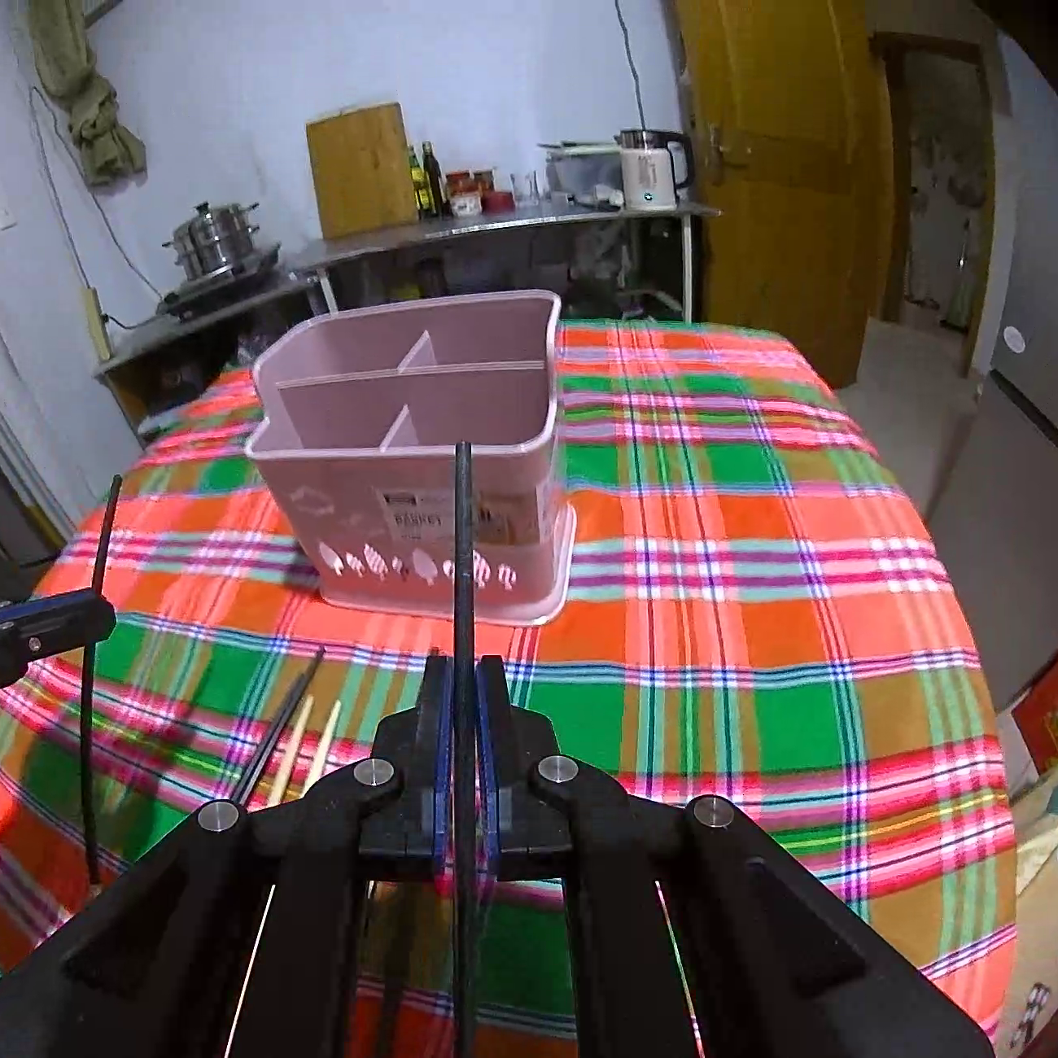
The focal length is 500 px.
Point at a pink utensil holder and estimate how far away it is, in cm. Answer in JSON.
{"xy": [413, 481], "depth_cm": 20.7}
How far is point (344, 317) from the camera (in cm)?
25.7
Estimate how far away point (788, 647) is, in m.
0.208
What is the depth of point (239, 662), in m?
0.273
